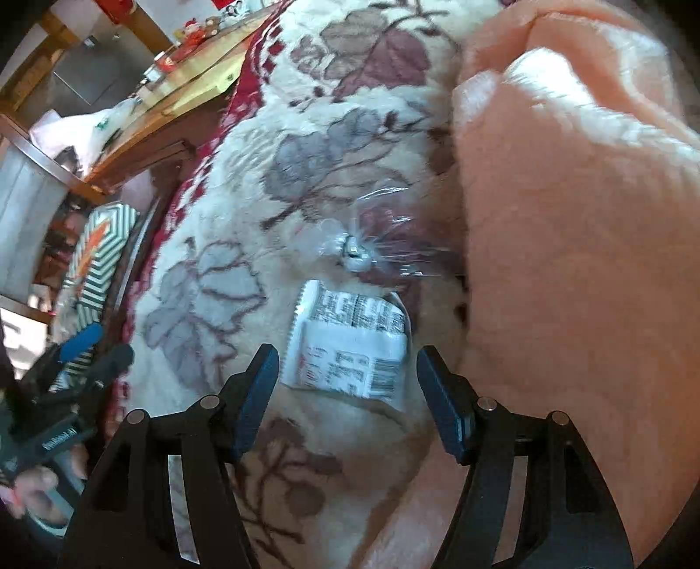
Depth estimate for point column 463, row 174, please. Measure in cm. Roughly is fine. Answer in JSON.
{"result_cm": 15}
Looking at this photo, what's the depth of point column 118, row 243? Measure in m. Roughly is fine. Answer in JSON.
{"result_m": 0.26}
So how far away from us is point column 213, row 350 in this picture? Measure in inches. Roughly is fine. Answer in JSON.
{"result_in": 7}
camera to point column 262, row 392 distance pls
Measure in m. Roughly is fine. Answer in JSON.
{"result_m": 0.09}
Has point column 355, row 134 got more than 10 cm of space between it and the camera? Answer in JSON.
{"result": true}
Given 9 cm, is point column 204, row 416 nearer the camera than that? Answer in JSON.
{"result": true}
